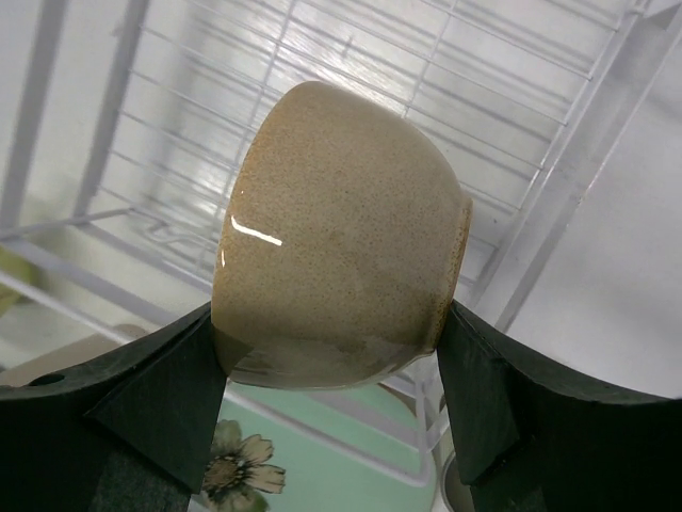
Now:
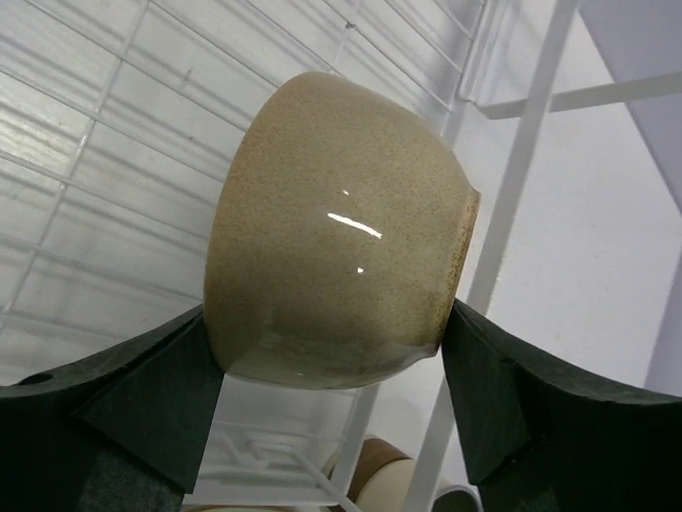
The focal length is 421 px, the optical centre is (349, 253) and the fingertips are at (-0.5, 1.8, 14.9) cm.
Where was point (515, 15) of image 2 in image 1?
out of view
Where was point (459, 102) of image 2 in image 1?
[627, 16]
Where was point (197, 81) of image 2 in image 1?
[360, 46]
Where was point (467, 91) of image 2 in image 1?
[636, 1]
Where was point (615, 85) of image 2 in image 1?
out of view
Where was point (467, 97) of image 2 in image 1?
[635, 8]
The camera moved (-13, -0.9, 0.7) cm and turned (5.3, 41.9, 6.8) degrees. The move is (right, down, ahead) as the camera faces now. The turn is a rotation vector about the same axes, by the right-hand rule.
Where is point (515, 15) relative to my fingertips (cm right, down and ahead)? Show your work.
In image 1: out of view, so can't triangulate
Estimated depth: about 27.7 cm
Right of the camera: about 11.1 cm
Down from the camera: about -15.9 cm
Offset = (right, down, depth) - fingertips = (11.1, -15.9, 27.7) - (-0.5, 1.8, 14.9) = (11.6, -17.7, 12.8) cm
Between the fingers? no
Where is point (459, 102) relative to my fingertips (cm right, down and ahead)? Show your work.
In image 1: (627, 16)
Lens distortion: small
With the camera's turn undone = (627, 16) rotated by (-5.3, -41.9, -6.8) degrees = (261, 85)
Parallax in x = 261 - 459 = -198 px
Pixels from centre = 261 - 349 = -88 px
Depth = (focal length * move right - pixels from centre * move ahead) / parallax = (421 * (-13) - (-88) * 0.7) / (-198) = (-5473 - (-61.6)) / (-198) = -5411.4 / (-198) = 27.3 cm
Right of the camera = (x - centre x) * depth / focal length = (459 - 349) * 27.3 / 421 = 7.1 cm
Down from the camera = (y - centre y) * depth / focal length = (102 - 253) * 27.3 / 421 = -9.8 cm
Offset = (right, down, depth) - fingertips = (7.1, -9.8, 27.3) - (-0.5, 1.8, 14.9) = (7.6, -11.6, 12.4) cm
Between the fingers? no
